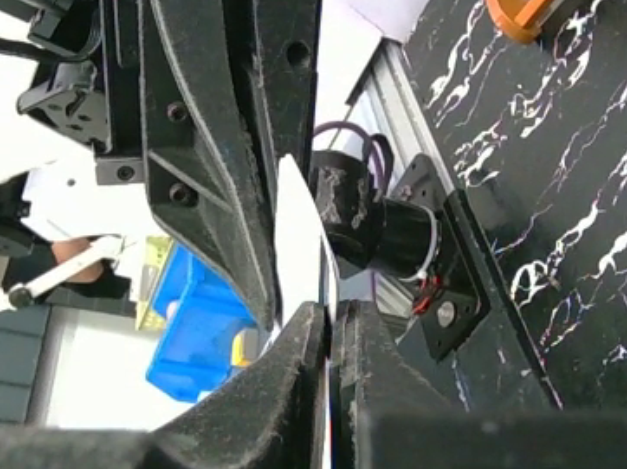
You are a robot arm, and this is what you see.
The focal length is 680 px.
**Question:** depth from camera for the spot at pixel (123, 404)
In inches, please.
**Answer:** 95.3 inches

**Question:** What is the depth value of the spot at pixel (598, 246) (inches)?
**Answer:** 15.6 inches

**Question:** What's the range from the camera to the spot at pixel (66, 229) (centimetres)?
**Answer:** 52.4 centimetres

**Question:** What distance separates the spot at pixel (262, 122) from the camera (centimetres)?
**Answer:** 20.2 centimetres

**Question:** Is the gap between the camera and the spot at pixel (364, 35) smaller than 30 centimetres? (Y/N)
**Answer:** N

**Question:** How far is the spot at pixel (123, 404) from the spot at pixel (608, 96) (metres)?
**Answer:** 2.273 metres

